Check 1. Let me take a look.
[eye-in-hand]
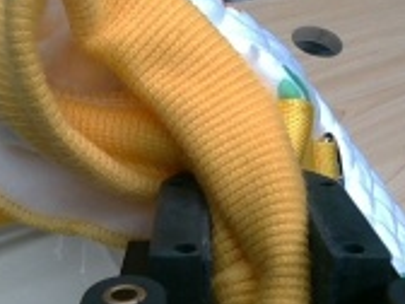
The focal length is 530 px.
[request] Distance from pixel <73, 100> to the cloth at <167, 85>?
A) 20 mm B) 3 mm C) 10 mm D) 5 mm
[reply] A
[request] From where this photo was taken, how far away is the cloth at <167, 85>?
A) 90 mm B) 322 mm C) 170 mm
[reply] A
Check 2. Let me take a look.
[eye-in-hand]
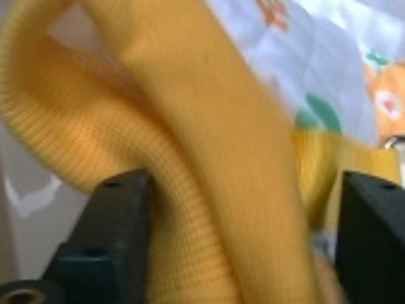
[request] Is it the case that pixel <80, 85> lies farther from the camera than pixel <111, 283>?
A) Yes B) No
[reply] A
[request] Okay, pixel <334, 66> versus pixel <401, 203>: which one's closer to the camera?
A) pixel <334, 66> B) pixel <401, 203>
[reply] B
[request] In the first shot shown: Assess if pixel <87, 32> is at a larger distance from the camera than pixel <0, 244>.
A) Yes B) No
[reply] B
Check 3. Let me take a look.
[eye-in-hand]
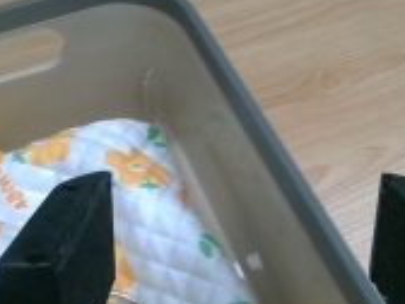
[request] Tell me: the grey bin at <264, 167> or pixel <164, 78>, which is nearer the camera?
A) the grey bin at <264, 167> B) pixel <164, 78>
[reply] A
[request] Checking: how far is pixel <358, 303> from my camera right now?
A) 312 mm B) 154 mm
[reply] B
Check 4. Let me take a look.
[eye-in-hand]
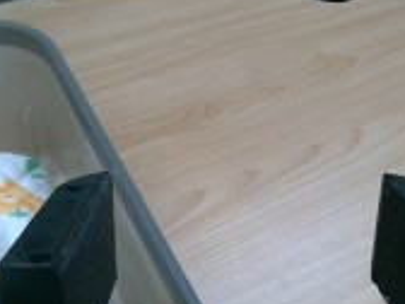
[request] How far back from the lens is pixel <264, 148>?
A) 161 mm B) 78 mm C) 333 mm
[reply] C
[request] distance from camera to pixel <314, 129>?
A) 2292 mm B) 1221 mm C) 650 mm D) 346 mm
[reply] D
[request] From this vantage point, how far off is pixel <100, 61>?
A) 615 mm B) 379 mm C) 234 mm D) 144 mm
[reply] B
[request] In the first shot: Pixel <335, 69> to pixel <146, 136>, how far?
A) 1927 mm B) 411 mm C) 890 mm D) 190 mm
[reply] B
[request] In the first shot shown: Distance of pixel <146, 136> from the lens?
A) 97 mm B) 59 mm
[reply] A
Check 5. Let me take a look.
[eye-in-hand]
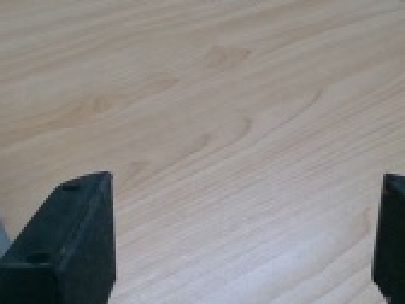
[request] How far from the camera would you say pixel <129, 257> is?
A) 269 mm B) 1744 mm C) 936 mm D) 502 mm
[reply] A
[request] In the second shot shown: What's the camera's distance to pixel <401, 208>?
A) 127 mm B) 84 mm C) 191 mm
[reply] B
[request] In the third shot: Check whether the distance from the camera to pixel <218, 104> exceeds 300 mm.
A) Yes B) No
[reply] B
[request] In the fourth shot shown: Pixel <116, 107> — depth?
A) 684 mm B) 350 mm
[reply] B
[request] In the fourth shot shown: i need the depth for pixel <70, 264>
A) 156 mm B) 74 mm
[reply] B
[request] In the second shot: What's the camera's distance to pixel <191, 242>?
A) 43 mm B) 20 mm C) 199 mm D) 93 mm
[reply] D
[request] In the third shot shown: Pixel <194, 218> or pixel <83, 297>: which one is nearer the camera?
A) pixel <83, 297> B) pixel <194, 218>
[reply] A
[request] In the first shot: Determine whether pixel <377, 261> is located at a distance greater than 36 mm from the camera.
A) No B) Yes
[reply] B
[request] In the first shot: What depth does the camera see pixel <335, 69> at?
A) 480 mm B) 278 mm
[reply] A
